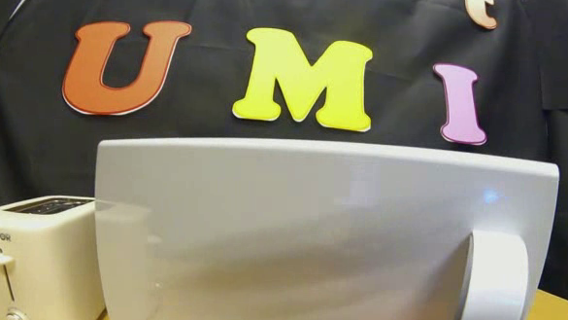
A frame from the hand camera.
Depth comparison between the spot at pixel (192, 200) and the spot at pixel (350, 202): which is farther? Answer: the spot at pixel (192, 200)
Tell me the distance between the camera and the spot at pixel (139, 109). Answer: 66.0 centimeters
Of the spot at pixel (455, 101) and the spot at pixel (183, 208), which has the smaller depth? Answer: the spot at pixel (183, 208)
